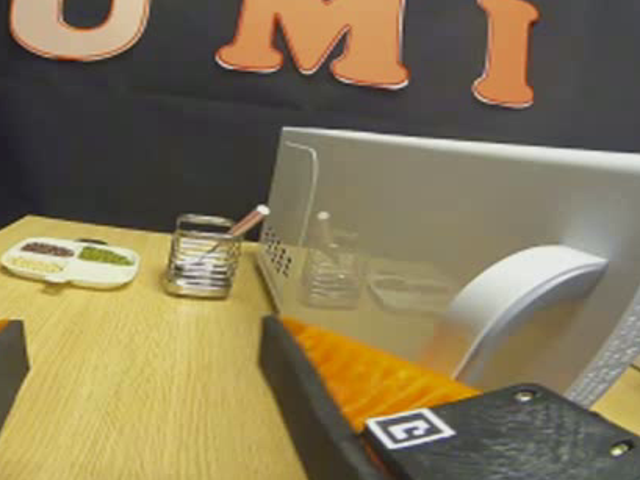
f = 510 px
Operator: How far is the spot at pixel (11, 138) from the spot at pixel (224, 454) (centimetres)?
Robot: approx 81 cm
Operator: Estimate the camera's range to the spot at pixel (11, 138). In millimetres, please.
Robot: Roughly 797 mm from the viewpoint.
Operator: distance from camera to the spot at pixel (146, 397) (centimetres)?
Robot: 36 cm, roughly.
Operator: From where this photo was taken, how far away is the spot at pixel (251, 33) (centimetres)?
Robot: The depth is 84 cm.
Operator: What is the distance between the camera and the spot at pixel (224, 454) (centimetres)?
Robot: Estimated at 31 cm.
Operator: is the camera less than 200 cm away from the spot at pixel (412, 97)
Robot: Yes.
